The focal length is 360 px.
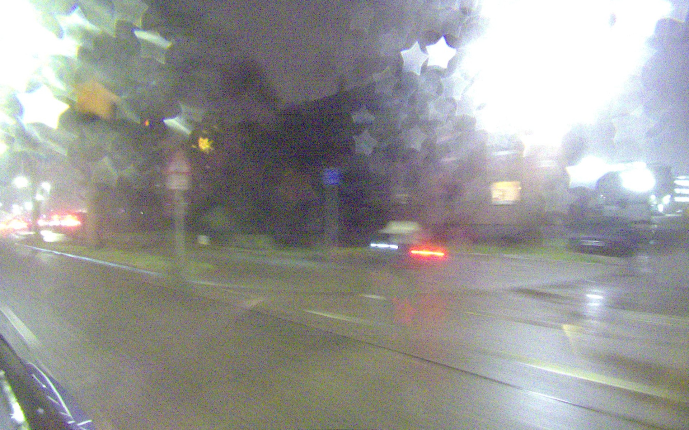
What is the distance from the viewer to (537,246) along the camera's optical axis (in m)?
14.6

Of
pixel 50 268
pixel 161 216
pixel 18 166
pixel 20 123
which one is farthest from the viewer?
pixel 161 216

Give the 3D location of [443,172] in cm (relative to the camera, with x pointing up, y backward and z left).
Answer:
(258, -2273, -661)

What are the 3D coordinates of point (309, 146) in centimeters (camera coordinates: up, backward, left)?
(323, -1757, 146)

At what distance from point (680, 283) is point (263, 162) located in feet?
42.8

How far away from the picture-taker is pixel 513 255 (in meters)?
13.3

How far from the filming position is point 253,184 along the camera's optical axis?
51.2 feet

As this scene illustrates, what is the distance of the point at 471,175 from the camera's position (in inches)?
848

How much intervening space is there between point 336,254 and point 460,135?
45.6 ft

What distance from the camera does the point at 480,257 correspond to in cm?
1326

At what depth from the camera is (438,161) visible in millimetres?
22986

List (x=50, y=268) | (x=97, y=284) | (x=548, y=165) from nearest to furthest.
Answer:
(x=97, y=284)
(x=50, y=268)
(x=548, y=165)

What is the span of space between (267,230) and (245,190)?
8.24ft

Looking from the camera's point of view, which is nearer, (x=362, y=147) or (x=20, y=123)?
(x=362, y=147)

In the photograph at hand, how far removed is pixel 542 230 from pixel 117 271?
16388 mm

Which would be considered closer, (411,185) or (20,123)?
(411,185)

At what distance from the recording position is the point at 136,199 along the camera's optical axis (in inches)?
1579

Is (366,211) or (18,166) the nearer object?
(366,211)

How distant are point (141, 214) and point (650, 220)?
2890 inches

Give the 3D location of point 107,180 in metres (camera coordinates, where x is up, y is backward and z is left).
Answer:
(3.52, -38.43, 24.85)

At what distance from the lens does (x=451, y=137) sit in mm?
22362

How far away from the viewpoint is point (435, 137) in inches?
907

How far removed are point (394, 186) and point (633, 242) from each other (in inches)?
353
